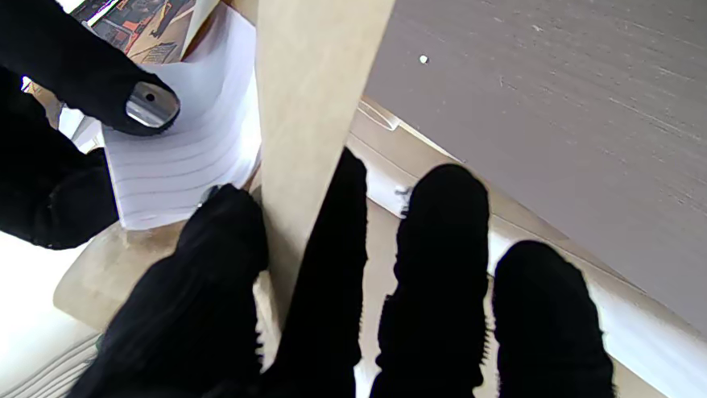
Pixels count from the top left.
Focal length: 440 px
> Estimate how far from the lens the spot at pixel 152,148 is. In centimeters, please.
Maybe 14.2 centimeters.
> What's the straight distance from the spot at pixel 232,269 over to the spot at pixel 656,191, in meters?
I'd say 0.368 meters.
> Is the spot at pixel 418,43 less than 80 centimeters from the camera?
Yes
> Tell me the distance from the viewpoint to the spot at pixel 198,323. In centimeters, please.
It's 7.0 centimeters away.
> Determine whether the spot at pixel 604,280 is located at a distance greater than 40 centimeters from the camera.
Yes
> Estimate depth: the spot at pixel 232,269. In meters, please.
Around 0.080 meters.
